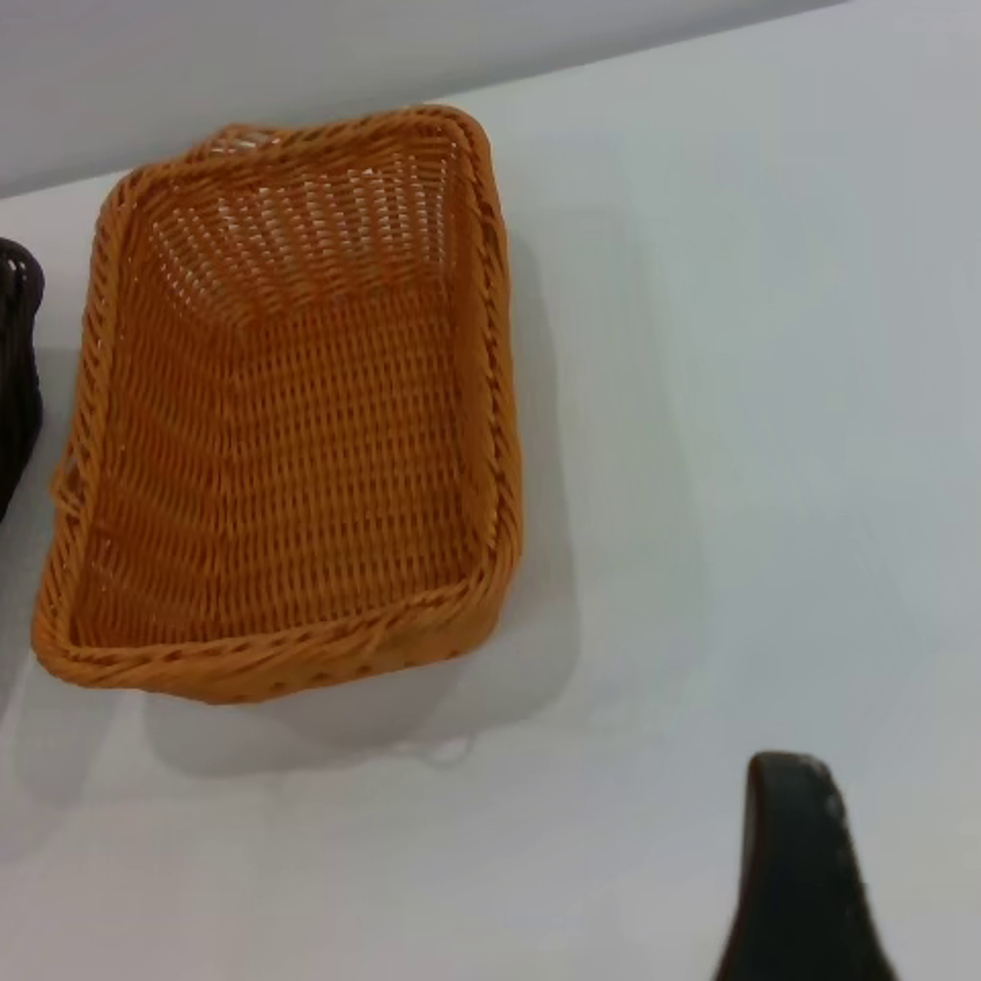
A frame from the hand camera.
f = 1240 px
From the lens, the brown basket at (289, 409) is about 23.3 inches away.
The physical width of the brown basket at (289, 409) comes out to 7.4 inches.
